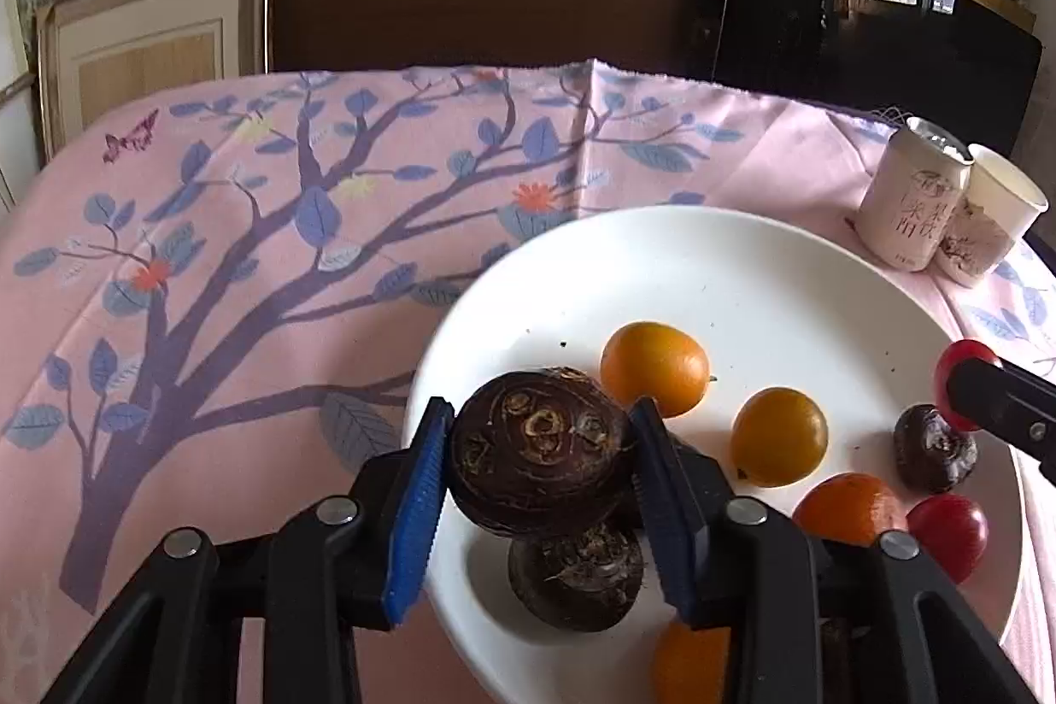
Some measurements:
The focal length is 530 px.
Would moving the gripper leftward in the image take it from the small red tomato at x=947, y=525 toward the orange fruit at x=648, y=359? yes
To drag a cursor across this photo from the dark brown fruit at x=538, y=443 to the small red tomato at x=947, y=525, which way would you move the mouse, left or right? right
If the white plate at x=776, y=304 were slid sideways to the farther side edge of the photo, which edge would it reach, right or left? left
